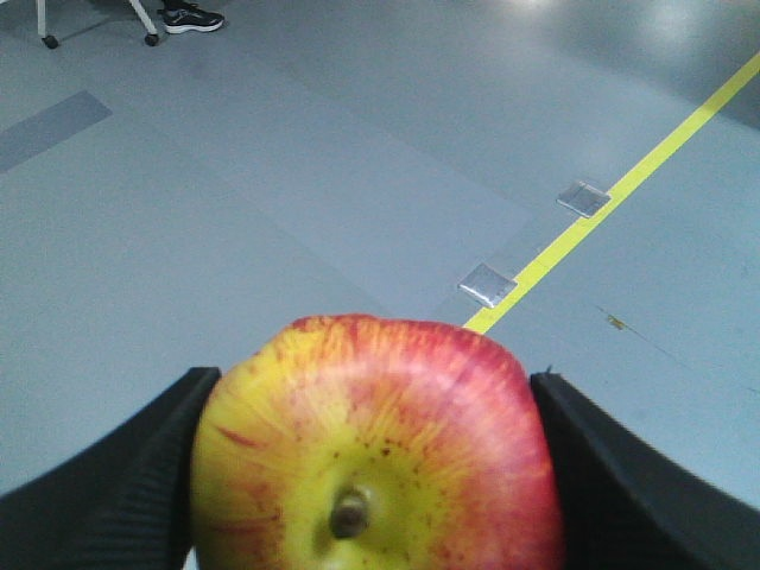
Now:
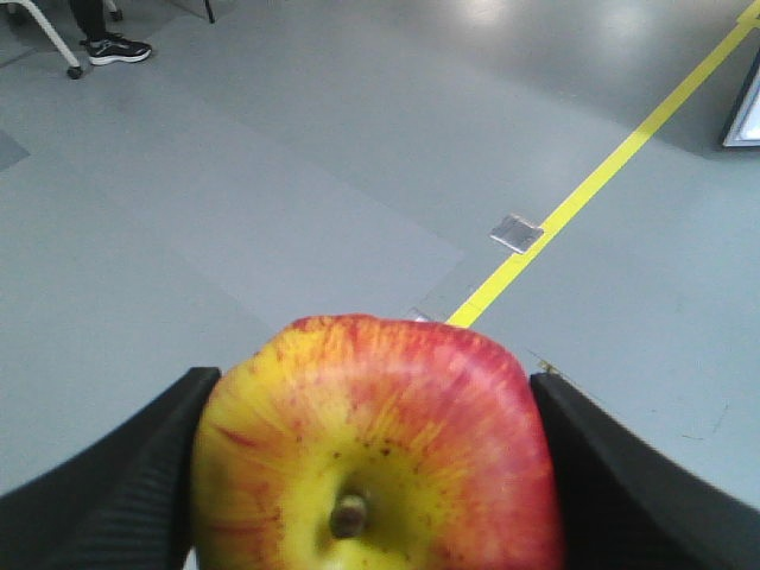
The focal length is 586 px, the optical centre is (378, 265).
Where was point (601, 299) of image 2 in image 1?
[668, 262]
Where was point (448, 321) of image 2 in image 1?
[516, 277]
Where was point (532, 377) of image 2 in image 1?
on the gripper
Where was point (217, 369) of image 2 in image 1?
on the gripper
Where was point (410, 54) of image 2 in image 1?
[474, 30]
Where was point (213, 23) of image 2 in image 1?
out of view
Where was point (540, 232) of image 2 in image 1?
[607, 198]
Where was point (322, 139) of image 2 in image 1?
[390, 107]
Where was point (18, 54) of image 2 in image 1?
[95, 21]
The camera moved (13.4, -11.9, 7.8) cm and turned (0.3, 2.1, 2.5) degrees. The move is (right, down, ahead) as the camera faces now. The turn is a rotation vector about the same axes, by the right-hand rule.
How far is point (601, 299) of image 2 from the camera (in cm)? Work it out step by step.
Same point in image 1: (668, 262)
Lens distortion: small
Without the rotation = (668, 262) rotated by (-0.3, -2.1, -2.5) degrees = (641, 253)
Disparity in y = 253 - 299 = -46 px
Pixels from centre = 253 - 265 = -12 px
Depth = (focal length × move down - pixels from centre × move ahead) / disparity = (586 × (-11.9) - (-12) × 7.8) / (-46) = (-6973.4 - (-93.6)) / (-46) = -6879.8 / (-46) = 149.6 cm
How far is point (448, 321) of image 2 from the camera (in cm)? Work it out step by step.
Same point in image 1: (516, 277)
Lens distortion: small
Without the rotation = (516, 277) rotated by (-0.3, -2.1, -2.5) degrees = (494, 274)
Disparity in y = 274 - 321 = -47 px
Pixels from centre = 274 - 265 = 9 px
Depth = (focal length × move down - pixels from centre × move ahead) / disparity = (586 × (-11.9) - 9 × 7.8) / (-47) = (-6973.4 - 70.2) / (-47) = -7043.6 / (-47) = 149.9 cm
